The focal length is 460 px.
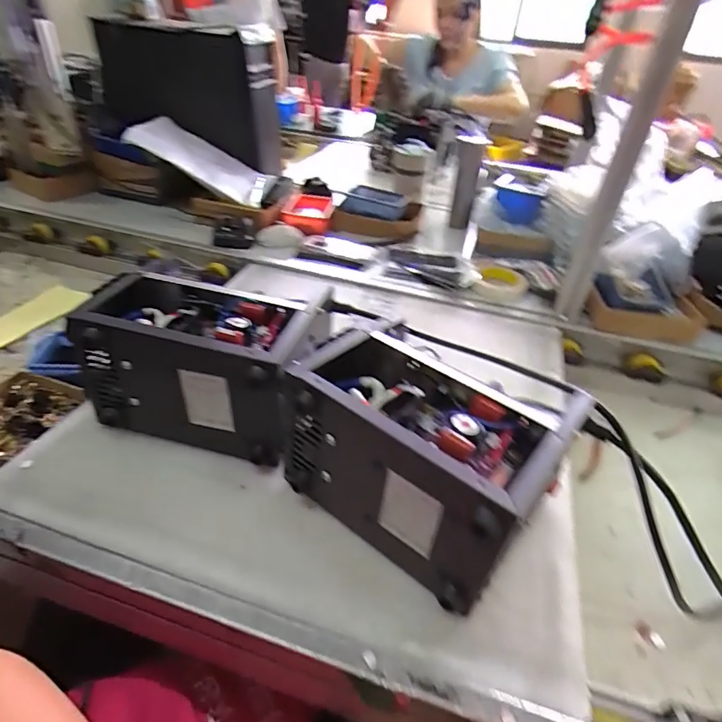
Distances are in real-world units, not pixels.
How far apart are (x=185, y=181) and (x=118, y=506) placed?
755mm

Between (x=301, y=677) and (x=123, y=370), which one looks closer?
(x=301, y=677)

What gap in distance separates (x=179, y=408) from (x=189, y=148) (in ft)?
2.493

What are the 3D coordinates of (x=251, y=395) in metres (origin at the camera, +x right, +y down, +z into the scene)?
(-0.111, 0.035, 0.469)

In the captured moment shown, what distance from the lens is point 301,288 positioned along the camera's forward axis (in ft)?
2.910

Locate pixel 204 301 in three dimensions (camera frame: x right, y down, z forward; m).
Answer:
(-0.180, -0.068, 0.531)

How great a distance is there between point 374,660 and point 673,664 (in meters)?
0.315

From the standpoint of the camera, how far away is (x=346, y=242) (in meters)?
0.991

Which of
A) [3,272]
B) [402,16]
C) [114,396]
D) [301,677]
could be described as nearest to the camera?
[301,677]

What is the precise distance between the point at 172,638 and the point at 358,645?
19.3 cm

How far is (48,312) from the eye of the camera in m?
0.869

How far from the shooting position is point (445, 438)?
392mm

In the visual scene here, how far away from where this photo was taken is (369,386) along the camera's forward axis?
1.549 feet

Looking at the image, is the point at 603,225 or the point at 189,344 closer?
the point at 189,344

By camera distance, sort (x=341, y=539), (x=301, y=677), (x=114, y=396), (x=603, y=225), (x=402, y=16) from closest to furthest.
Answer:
(x=301, y=677), (x=341, y=539), (x=114, y=396), (x=603, y=225), (x=402, y=16)

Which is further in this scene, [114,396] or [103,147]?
[103,147]

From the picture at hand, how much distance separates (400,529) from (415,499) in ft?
0.158

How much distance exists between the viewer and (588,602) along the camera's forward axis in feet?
1.652

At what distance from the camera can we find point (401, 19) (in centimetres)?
166.5

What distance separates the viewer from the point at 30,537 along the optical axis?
1.398 ft

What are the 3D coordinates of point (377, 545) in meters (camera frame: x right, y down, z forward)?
(0.016, 0.179, 0.448)

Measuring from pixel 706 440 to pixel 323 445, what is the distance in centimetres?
64.3

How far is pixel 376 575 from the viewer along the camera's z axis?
0.433 meters
